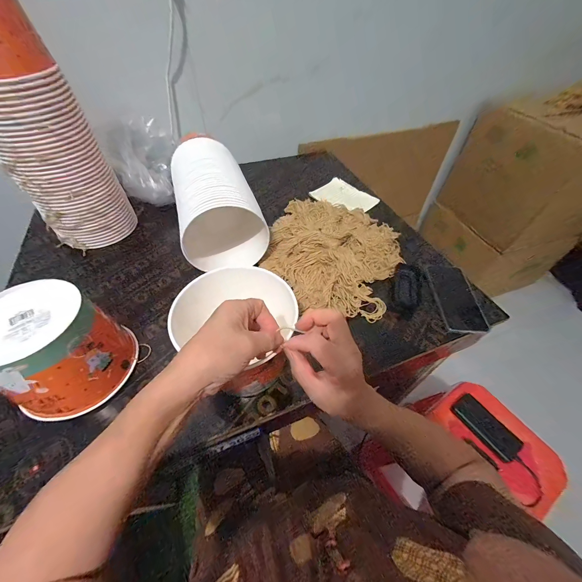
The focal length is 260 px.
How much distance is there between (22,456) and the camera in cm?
33.7

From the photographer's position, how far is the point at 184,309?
334mm

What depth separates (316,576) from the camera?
206 millimetres

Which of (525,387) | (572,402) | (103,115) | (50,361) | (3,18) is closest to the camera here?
(50,361)

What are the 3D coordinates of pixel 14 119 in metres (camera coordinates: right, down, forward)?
(-0.423, -0.262, 0.397)

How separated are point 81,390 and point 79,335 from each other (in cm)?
8.2

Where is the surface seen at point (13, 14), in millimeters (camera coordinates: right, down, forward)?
(-397, -396, 371)

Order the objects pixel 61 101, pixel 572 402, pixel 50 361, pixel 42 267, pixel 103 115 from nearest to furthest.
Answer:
1. pixel 50 361
2. pixel 61 101
3. pixel 42 267
4. pixel 103 115
5. pixel 572 402

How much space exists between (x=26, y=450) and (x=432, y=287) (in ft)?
2.313

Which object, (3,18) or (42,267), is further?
(42,267)

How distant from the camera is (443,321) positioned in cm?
47.7

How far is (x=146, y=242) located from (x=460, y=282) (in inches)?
27.40

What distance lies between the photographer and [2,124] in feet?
1.290

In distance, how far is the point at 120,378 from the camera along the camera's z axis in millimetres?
393

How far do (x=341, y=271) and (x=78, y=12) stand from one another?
2.428ft

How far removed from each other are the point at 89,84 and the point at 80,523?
80.8 centimetres

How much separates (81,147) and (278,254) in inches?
16.40

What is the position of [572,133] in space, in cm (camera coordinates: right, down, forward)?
(45.0, -25.2, 41.4)

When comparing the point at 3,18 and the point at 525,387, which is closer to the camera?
the point at 3,18

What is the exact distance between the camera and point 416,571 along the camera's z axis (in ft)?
0.667

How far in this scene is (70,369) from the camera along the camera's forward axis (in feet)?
1.062

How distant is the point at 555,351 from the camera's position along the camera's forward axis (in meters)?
0.686

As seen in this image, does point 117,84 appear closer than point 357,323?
No
